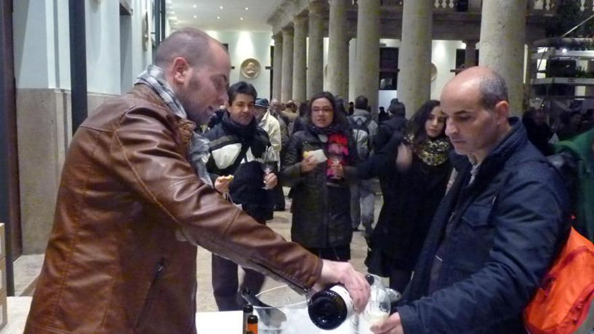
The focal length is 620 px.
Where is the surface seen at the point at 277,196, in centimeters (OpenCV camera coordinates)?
(-17, 26, 533)

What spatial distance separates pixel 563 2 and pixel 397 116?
1747cm

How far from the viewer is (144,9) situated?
15648mm

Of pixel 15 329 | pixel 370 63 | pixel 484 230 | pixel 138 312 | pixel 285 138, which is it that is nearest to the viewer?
pixel 138 312

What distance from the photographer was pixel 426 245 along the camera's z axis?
2.38m

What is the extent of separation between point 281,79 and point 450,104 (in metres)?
27.4

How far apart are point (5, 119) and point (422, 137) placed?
285 cm

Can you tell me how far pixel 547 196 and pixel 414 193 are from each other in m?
2.45

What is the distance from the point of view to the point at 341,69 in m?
17.6

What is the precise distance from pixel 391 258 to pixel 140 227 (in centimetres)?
305

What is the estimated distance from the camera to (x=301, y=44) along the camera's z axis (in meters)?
23.4

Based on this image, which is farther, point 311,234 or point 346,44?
point 346,44

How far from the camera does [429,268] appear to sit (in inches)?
93.0

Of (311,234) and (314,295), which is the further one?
(311,234)

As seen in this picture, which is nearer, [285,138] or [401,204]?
[401,204]

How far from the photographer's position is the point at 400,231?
4.38 m

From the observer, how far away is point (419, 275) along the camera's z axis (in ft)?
7.89

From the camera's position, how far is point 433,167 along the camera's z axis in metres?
4.32

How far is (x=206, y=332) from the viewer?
2.63 meters

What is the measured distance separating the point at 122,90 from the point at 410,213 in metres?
9.34

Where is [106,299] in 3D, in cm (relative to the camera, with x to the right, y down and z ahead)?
(-50, 35, 164)

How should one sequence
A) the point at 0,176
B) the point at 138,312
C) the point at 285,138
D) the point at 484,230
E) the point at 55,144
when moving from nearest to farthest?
the point at 138,312
the point at 484,230
the point at 0,176
the point at 55,144
the point at 285,138

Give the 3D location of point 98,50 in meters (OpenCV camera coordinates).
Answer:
(-2.73, -1.61, 8.52)
